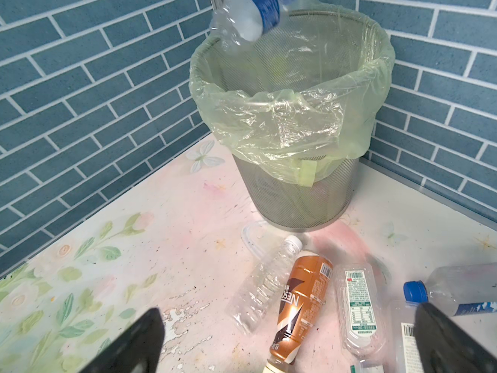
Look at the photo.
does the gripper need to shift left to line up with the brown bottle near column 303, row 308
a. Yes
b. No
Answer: b
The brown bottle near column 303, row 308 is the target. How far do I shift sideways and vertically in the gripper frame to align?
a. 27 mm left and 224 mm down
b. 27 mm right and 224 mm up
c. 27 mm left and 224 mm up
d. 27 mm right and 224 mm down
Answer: d
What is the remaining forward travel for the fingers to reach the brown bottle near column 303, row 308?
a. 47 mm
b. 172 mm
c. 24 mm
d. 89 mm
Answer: b
